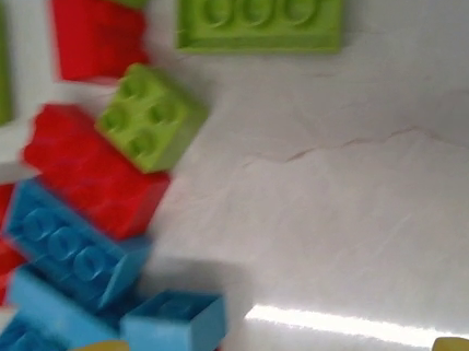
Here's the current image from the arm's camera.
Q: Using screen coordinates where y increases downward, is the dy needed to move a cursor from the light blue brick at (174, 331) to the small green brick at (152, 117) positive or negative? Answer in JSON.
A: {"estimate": "negative"}
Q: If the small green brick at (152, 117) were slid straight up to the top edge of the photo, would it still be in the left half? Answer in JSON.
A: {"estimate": "yes"}
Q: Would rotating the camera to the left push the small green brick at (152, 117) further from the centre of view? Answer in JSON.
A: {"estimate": "no"}
